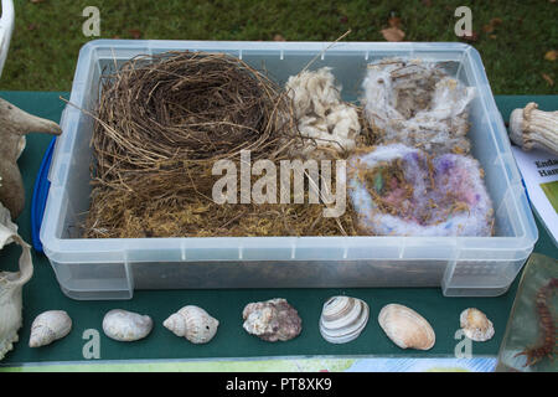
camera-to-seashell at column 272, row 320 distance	79.0 cm
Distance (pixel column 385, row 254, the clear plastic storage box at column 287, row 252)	8.8 cm
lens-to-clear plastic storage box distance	79.3 cm
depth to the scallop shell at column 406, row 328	79.4 cm
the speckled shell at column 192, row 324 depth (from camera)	78.3 cm
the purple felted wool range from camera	84.4 cm
